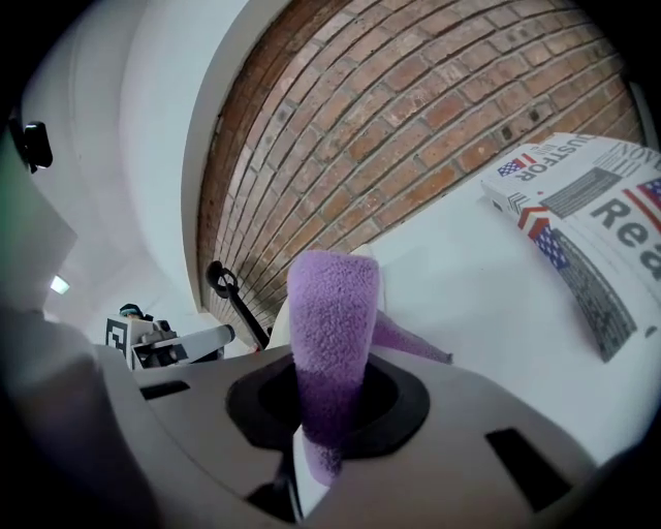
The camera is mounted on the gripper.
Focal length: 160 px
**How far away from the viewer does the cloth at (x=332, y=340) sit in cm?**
~5.9 cm

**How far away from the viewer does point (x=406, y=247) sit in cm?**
~32.6 cm

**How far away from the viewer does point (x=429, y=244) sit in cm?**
~27.7 cm

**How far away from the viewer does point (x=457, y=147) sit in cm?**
~24.3 cm

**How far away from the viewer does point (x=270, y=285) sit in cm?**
~82.9 cm

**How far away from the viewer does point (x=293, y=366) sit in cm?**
~6.4 cm

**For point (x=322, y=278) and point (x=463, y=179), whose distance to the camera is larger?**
point (x=463, y=179)

